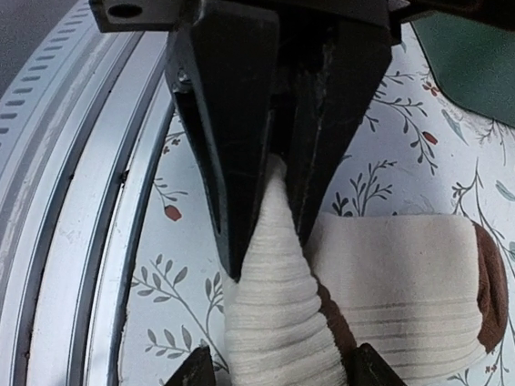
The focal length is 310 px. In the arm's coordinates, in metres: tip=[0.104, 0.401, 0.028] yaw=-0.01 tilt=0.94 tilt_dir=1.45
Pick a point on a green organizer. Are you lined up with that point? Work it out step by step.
Green organizer: at (506, 76)
Where the gripper would land if it went straight down: (282, 359)
Offset right in the picture ≈ 0.152 m
Offset up in the picture ≈ 0.148 m
Picture right, in the arm's axes = (cos(yaw), sin(yaw)) = (cos(-0.01), sin(-0.01)) = (1.000, -0.010)
Picture up, in the arm's axes = (-sin(yaw), cos(yaw)) = (0.010, 1.000)
Move = offset right × picture right + offset up × picture up = 0.152 × (1.000, -0.010) + 0.148 × (0.010, 1.000) = (0.153, 0.146) m
Goal = tip + move = (0.104, 0.401) + (0.153, 0.146) = (0.257, 0.547) m
Distance to move = √(0.153² + 0.146²) = 0.211 m
Lined up (within 0.02 m)? 0.211 ≥ 0.02, so no
